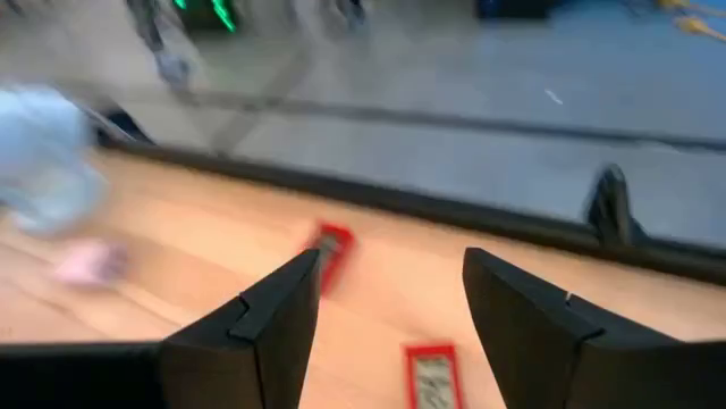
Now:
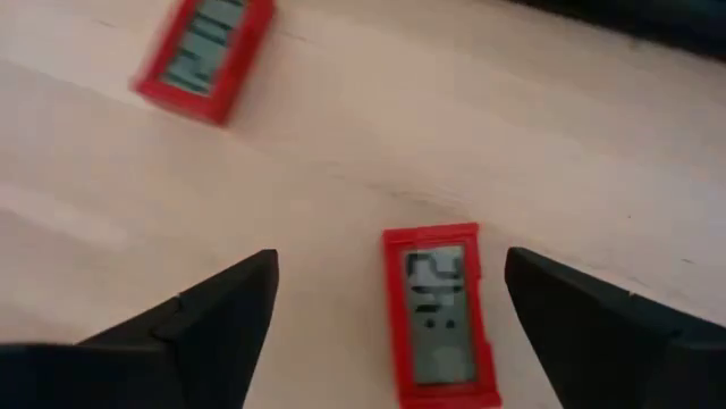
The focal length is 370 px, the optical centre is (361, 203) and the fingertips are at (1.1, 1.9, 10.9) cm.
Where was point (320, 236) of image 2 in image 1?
[373, 355]
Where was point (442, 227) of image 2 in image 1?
[434, 343]
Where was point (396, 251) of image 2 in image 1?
[411, 357]
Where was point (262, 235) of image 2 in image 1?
[344, 356]
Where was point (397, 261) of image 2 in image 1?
[411, 363]
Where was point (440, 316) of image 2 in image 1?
[436, 396]
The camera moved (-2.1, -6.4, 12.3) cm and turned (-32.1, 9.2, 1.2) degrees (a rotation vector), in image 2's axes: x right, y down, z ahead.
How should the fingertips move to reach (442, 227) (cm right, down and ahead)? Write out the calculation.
Match in image 1: (434, 343)
Lens distortion: small
Corrected for the turn = (434, 343) rotated by (32.1, -9.2, -1.2) degrees = (371, 127)
Shift in y = 127 - 227 = -100 px
Pixels from centre = 127 - 203 = -76 px
Depth = (focal length * move down - pixels from centre * move ahead) / shift = (370 * (-6.4) - (-76) * 12.3) / (-100) = (-2368 - (-934.8)) / (-100) = -1433.2 / (-100) = 14.3 cm
Right of the camera = (x - centre x) * depth / focal length = (442 - 361) * 14.3 / 370 = 3.1 cm
Down from the camera = (y - centre y) * depth / focal length = (227 - 203) * 14.3 / 370 = 0.9 cm
Offset = (right, down, depth) - fingertips = (3.1, 0.9, 14.3) - (1.1, 1.9, 10.9) = (2.0, -1.0, 3.4) cm
Would closing now pinch that exact spot? no
